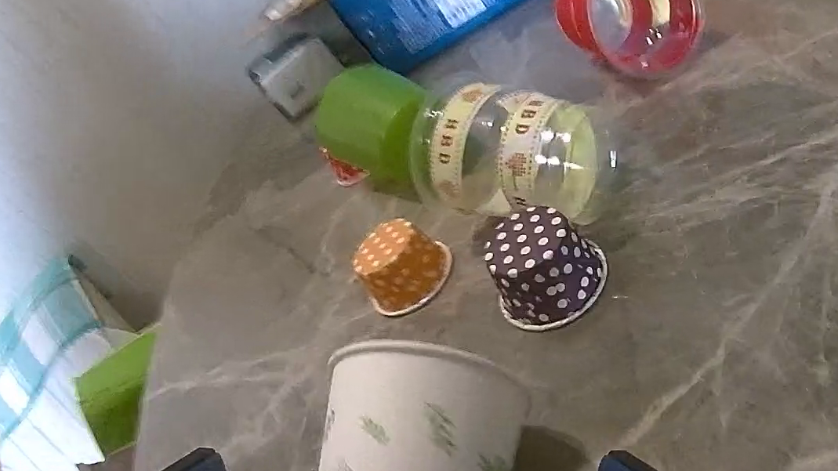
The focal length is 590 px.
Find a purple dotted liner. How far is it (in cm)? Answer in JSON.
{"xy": [546, 268], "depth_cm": 21.9}
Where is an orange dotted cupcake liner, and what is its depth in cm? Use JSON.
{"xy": [402, 266], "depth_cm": 28.4}
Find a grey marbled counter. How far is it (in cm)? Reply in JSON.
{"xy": [771, 280], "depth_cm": 18.4}
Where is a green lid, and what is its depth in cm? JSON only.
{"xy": [368, 117], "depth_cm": 34.0}
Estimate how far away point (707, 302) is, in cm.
19.7
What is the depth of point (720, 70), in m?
0.265
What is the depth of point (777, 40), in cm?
25.2
